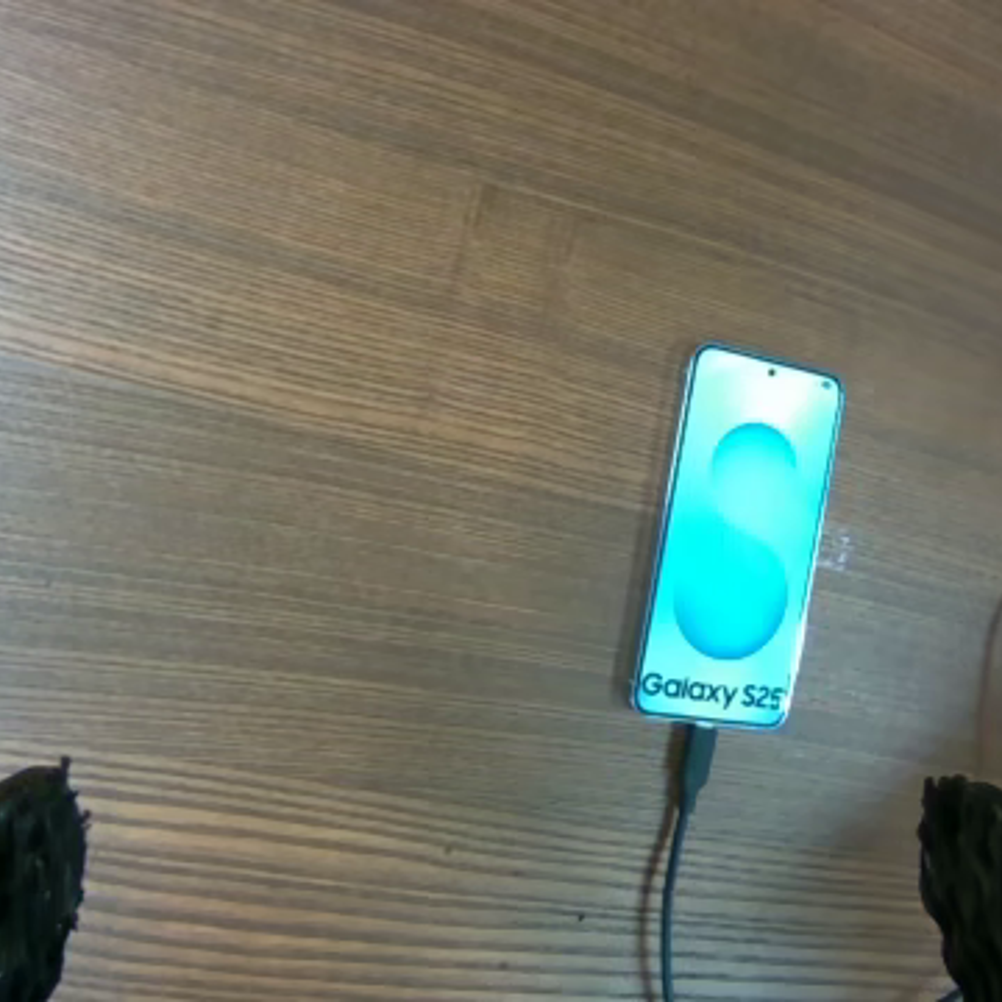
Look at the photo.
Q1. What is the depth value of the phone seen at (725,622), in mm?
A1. about 357mm

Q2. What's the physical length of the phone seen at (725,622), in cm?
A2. about 14.5cm

